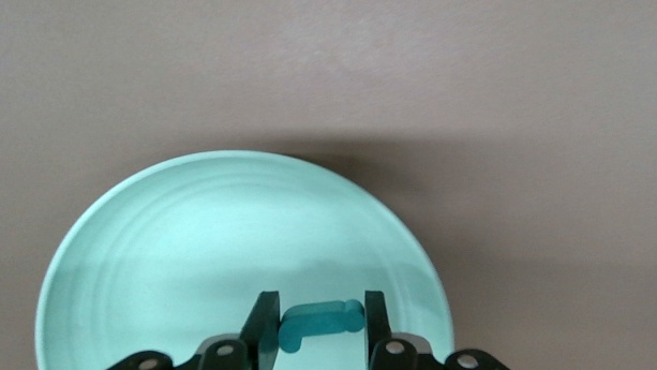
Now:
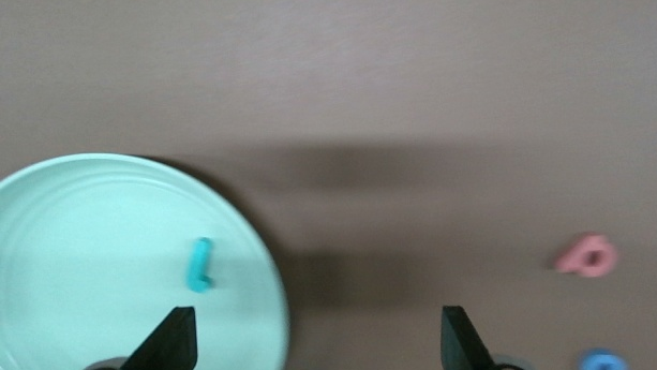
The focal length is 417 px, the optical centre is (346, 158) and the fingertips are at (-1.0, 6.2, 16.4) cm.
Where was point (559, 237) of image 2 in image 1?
out of view
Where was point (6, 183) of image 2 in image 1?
[127, 184]
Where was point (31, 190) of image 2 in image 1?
[149, 192]
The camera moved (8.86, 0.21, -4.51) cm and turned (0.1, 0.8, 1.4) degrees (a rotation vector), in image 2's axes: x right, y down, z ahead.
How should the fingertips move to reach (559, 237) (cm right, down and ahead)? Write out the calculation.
Match in image 1: out of view, so can't triangulate
Depth by eye ~ 26.5 cm
Right of the camera ~ 13.7 cm
Down from the camera ~ 5.1 cm
From the fingertips = (right, down, depth) - fingertips = (13.7, 5.1, 26.5) - (-1.0, 6.2, 16.4) = (14.7, -1.1, 10.1) cm
If I closed now, would that point be between the fingertips? no
